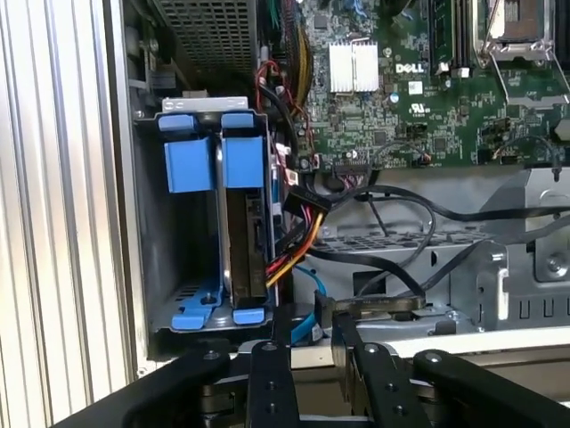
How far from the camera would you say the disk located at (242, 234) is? 19.3 centimetres.
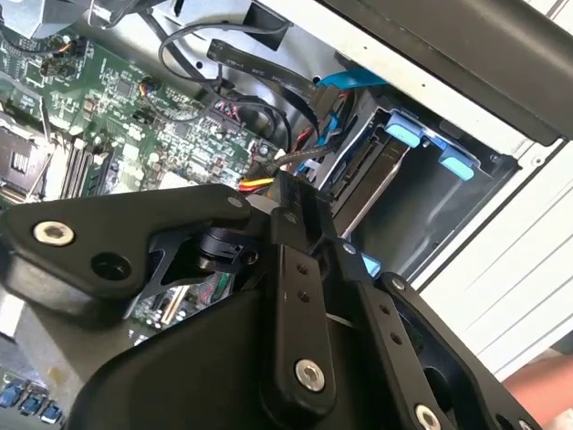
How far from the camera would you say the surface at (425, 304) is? 11.4 centimetres.
